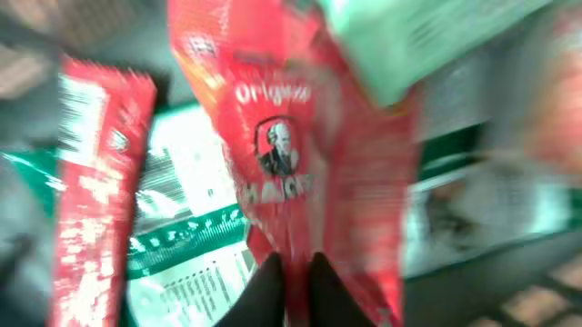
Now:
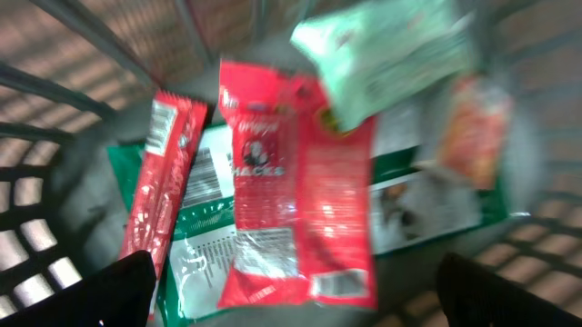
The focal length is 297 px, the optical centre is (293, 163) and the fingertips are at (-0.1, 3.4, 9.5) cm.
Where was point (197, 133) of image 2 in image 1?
[143, 126]
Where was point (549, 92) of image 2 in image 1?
out of view
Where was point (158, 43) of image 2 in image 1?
out of view
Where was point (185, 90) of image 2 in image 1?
[110, 55]
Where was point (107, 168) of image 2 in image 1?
[16, 182]
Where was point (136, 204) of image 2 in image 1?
[61, 239]
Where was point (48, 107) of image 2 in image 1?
out of view
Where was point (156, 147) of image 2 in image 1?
[77, 153]
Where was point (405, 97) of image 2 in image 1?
[473, 47]
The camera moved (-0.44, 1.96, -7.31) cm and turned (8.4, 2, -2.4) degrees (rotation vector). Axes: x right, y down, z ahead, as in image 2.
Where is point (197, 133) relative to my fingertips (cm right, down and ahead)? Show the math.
Same point in image 1: (143, 126)
Lens distortion: small
Corrected for the turn = (143, 126) rotated by (-8.4, -2, 2.4) degrees = (132, 163)
Parallax in x = 132 - 197 = -65 px
Pixels from centre = 132 - 293 = -161 px
Depth = (focal length * move right - pixels from centre * move ahead) / parallax = (297 * (-0.44) - (-161) * (-7.31)) / (-65) = (-130.68 - 1176.91) / (-65) = -1307.59 / (-65) = 20.1 cm
Right of the camera = (x - centre x) * depth / focal length = (197 - 293) * 20.1 / 297 = -6.5 cm
Down from the camera = (y - centre y) * depth / focal length = (133 - 163) * 20.1 / 297 = -2.0 cm
Offset = (right, down, depth) - fingertips = (-6.5, -2.0, 20.1) - (-0.1, 3.4, 9.5) = (-6.4, -5.4, 10.6) cm
Between the fingers? no
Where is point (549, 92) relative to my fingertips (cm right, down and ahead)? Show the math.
Same point in image 1: out of view, so can't triangulate
Depth by eye ≈ 22.5 cm
Right of the camera ≈ 19.8 cm
Down from the camera ≈ -5.5 cm
Offset = (right, down, depth) - fingertips = (19.8, -5.5, 22.5) - (-0.1, 3.4, 9.5) = (19.9, -8.9, 13.0) cm
Between the fingers? no
